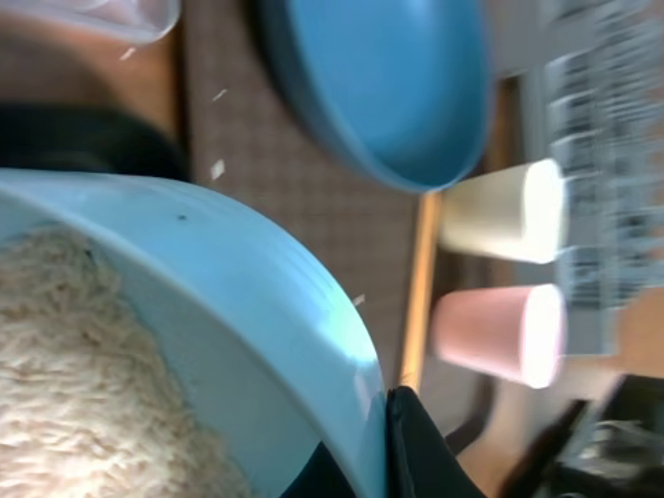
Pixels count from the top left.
Check whether the distance from the camera to pixel [448, 305] exceeds 20 centimeters. (Y/N)
Answer: Y
whats closer to the camera pixel [657, 311] or pixel [399, 197]
Answer: pixel [399, 197]
closer to camera: pixel [660, 129] or pixel [433, 379]?
Answer: pixel [433, 379]
How far back from the lens is pixel [360, 166]?
Answer: roughly 25.7 centimeters
How far is pixel [475, 118] from where the picture was taken?
Answer: roughly 33.5 centimeters
Estimate the distance that separates pixel [433, 379] and pixel [660, 129].
Answer: roughly 73.8 centimeters
Based on this photo, what's the distance between pixel [448, 305] and pixel [360, 166]?
Answer: roughly 15.7 centimeters
